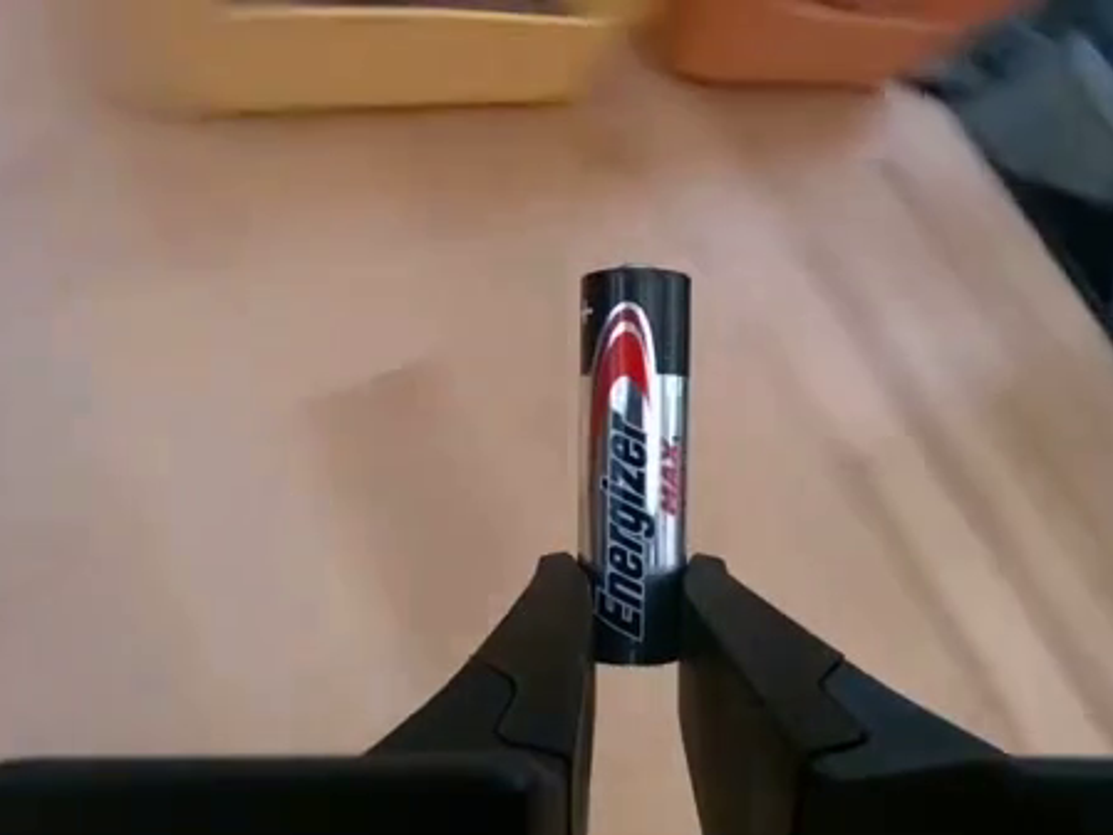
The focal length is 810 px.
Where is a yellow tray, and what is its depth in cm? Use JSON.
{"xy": [206, 53], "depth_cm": 23.9}
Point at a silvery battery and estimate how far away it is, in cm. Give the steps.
Pixel: (635, 296)
Edges: (631, 663), (635, 269)
Span in pixels = √((635 − 631)² + (663 − 269)²) = 394 px
Physical span ≈ 4.8 cm
Distance = focal length × physical span / span in pixels = 810 × 4.8 / 394 = 9.9 cm
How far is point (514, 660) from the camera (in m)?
0.07
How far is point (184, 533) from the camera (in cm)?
21.4
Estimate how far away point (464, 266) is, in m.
0.29
